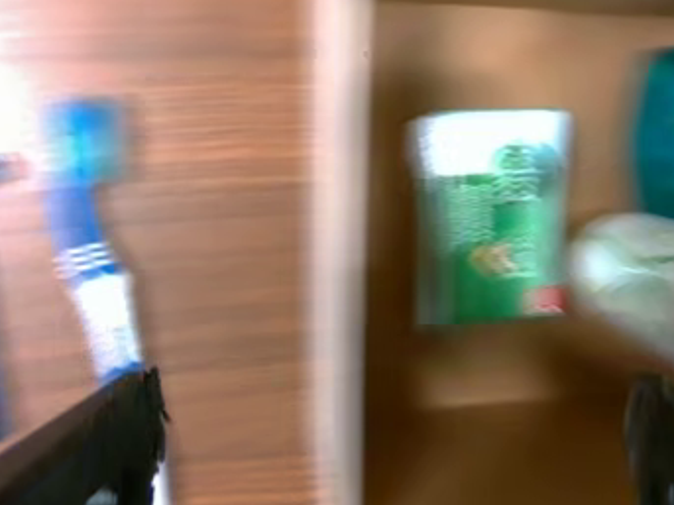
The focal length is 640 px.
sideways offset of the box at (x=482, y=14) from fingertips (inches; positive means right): +1.4
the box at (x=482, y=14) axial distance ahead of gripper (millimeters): 211
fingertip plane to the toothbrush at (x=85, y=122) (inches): 6.5
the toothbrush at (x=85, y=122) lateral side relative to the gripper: left
